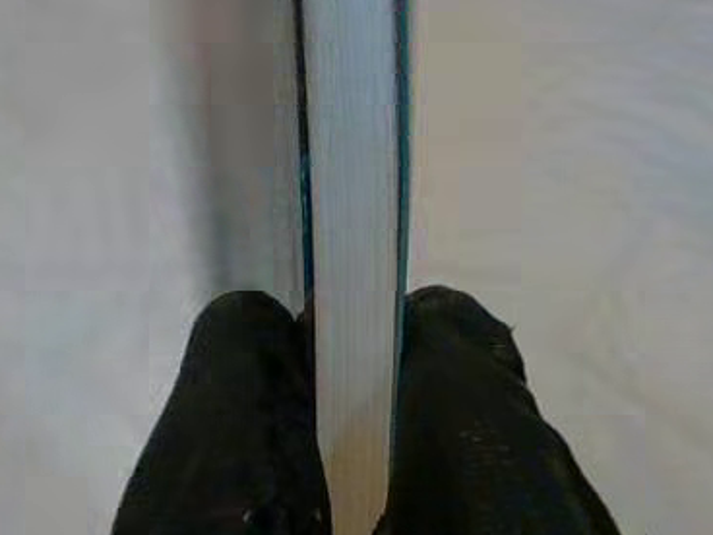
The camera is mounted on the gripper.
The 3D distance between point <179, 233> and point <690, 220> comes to 22.7 cm.
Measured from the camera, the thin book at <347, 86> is 7.0 cm away.
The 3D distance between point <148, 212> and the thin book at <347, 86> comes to 30.0 cm.
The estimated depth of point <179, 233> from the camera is 34.6 cm.
